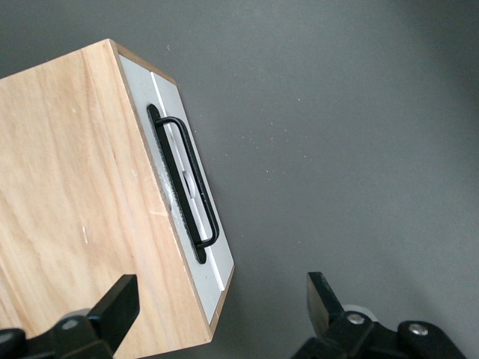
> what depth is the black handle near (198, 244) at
Looks like 36.1 cm.
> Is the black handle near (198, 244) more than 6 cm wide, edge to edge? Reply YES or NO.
NO
